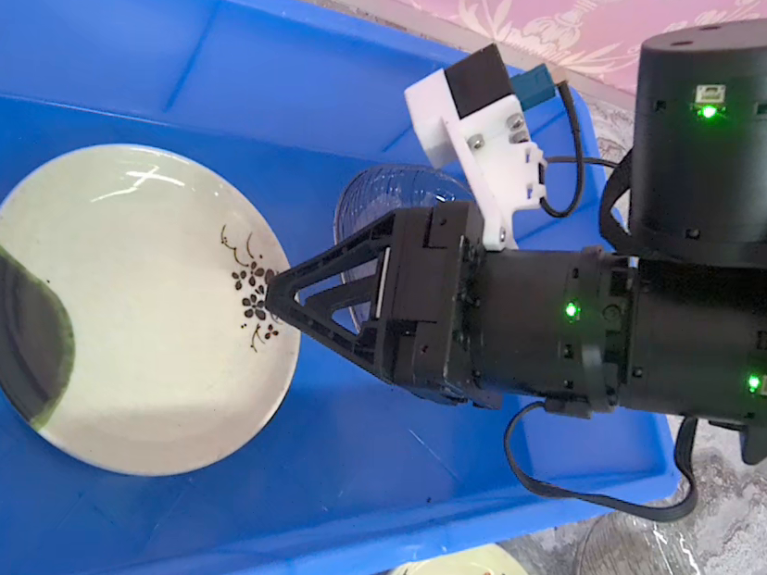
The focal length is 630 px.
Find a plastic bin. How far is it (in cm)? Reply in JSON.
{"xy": [87, 44], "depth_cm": 28.5}
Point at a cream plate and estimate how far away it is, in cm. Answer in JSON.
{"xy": [143, 356], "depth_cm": 30.5}
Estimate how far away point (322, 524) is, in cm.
33.5
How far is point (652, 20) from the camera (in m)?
0.577
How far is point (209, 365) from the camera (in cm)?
32.1
